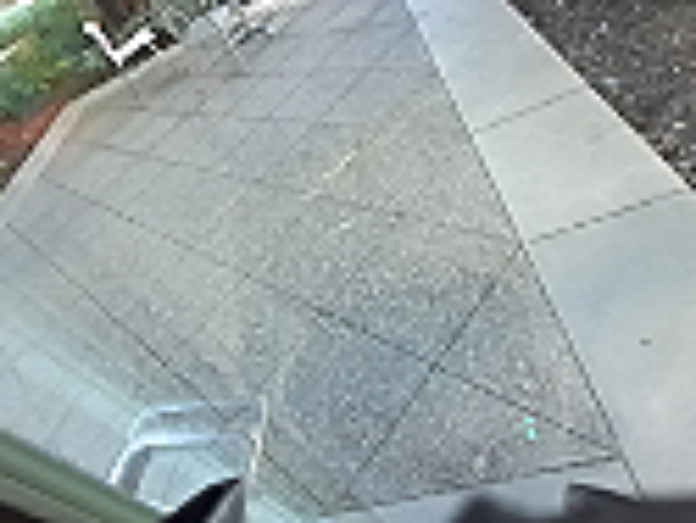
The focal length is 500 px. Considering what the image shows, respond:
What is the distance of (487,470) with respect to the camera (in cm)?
106.3

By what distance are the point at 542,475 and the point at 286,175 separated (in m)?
1.700

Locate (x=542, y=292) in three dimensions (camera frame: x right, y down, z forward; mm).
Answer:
(457, 72, 1190)

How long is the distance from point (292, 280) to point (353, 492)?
31.65 inches

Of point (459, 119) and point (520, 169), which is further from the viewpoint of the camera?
point (459, 119)

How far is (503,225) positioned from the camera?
1374 millimetres

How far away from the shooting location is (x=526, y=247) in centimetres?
129.6

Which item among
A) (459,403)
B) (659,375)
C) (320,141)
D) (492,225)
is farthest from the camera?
(320,141)

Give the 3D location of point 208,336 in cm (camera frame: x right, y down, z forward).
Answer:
(-48.9, 26.3, 174.4)

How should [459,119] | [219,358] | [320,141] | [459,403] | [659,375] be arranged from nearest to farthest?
[659,375] → [459,403] → [219,358] → [459,119] → [320,141]

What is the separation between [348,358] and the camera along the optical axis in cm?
143.2

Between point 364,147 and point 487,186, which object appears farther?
point 364,147

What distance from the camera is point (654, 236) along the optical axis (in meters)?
1.213

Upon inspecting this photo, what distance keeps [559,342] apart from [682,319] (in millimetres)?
233

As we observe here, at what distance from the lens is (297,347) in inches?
59.93

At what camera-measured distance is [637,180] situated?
4.448ft

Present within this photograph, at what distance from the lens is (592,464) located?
0.973 meters

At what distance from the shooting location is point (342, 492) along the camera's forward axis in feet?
3.821

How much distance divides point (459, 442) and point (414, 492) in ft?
0.482

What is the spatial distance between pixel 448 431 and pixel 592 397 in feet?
1.037

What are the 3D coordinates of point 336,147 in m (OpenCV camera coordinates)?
(-0.055, -0.527, 2.303)

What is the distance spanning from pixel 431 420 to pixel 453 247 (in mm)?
470

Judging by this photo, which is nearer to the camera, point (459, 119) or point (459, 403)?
point (459, 403)
